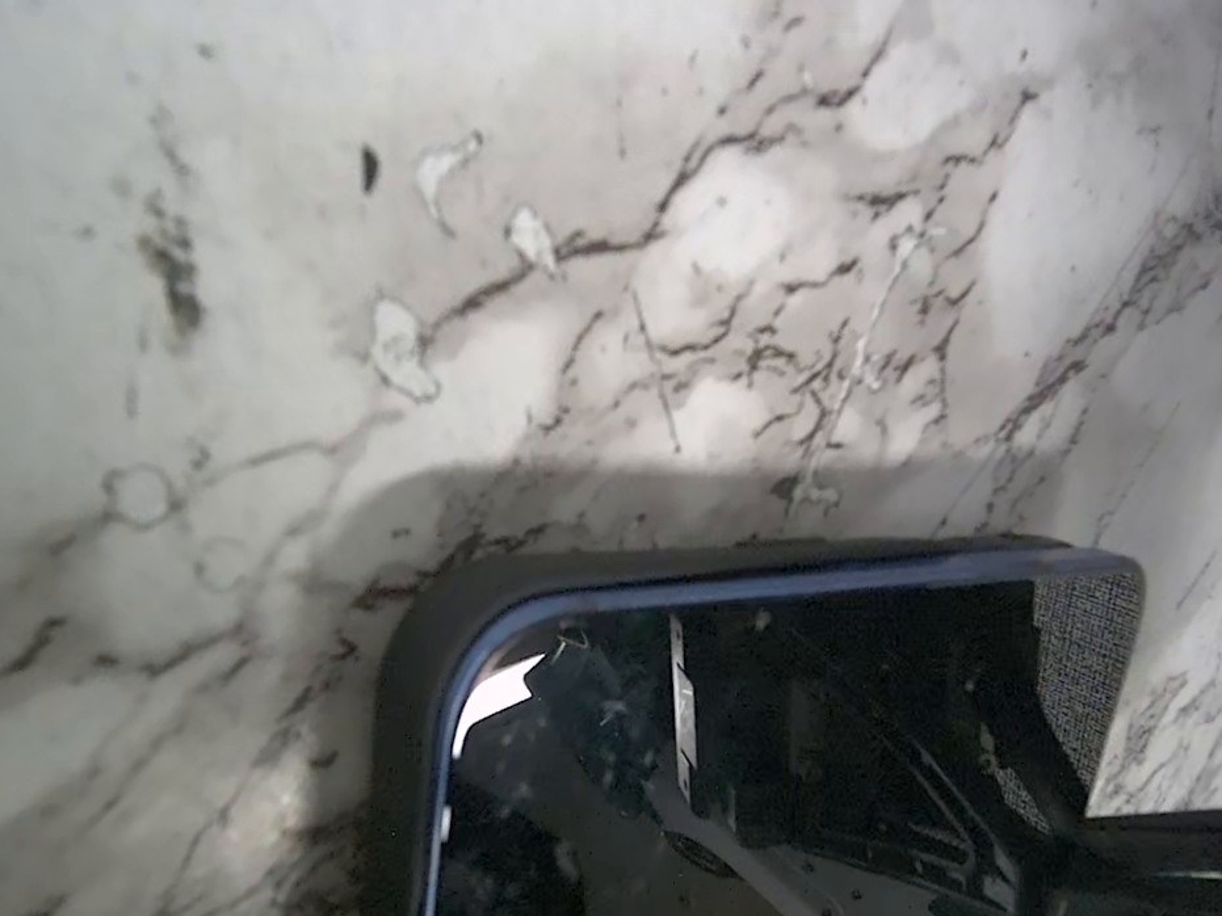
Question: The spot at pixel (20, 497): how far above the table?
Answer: 0 mm

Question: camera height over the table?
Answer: 77 mm

